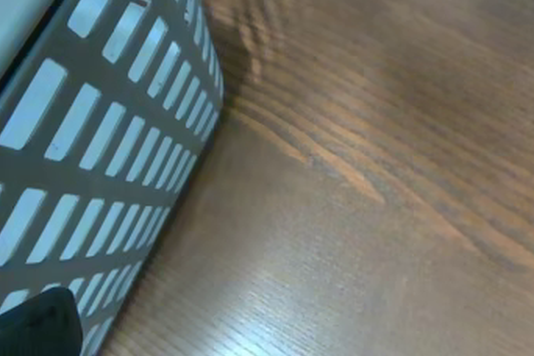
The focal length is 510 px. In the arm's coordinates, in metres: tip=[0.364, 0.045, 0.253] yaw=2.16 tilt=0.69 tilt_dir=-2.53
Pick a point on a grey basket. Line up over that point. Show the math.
Grey basket: at (0, 91)
Where the gripper would land: (323, 276)
Offset right in the image: about -0.068 m
Offset up in the image: about 0.046 m
Image right, in the arm's axes = (cos(yaw), sin(yaw)) = (cos(2.16), sin(2.16)) = (-0.556, 0.831)
Image up, in the arm's axes = (-sin(yaw), cos(yaw)) = (-0.831, -0.556)
Move = offset right * image right + offset up * image up = -0.068 * (-0.556, 0.831) + 0.046 * (-0.831, -0.556) = (0.000, -0.082) m
New position = tip + move = (0.364, 0.045) + (0.000, -0.082) = (0.364, -0.037) m
Distance to move = sqrt(0.000^2 + (-0.082)^2) = 0.082 m
Lined up already (within 0.02 m)? 0.082 >= 0.02, so no
